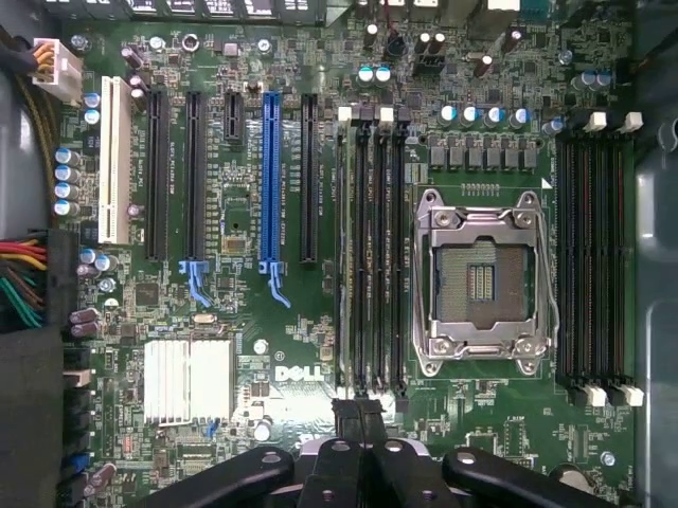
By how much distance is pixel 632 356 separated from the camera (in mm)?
233

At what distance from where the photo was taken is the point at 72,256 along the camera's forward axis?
8.46 inches

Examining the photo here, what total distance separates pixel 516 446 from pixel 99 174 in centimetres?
27.5

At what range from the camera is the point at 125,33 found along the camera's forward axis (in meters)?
0.226

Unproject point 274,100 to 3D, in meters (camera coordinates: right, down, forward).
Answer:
(-0.033, -0.084, 0.220)

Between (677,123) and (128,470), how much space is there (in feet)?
1.123

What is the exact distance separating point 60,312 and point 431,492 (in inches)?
8.00

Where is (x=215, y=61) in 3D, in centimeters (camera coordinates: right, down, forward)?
(-6.8, -10.9, 22.9)

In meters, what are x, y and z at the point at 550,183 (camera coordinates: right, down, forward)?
(0.120, -0.043, 0.235)

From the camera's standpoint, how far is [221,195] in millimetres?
227

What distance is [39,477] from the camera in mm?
185

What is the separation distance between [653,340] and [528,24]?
0.625 feet

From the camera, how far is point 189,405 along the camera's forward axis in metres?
0.216

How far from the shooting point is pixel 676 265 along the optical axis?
215 millimetres

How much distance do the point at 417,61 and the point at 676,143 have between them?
140 mm

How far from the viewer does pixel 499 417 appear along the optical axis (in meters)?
0.232

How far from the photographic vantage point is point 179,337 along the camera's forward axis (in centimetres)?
22.5

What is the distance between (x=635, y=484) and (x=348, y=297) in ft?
0.640
